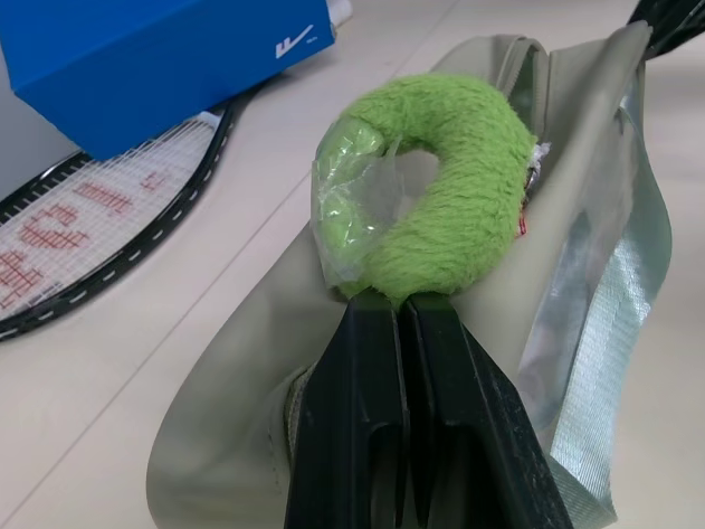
Please tell me whether the racket @ [101, 227] or the surface at [464, 122] is farther from the camera. Answer in a sentence. Answer: The racket @ [101, 227] sits farther back.
Do you think the green plush keychain @ [442, 210] or the surface at [400, 395] is closer to the camera? Answer in a sentence. Answer: The surface at [400, 395] is the nearer one.
Checking: how far is the surface at [326, 232] from my camera right now? I need it in cm. Tell me briefly. Answer: Estimated at 10.4 cm.
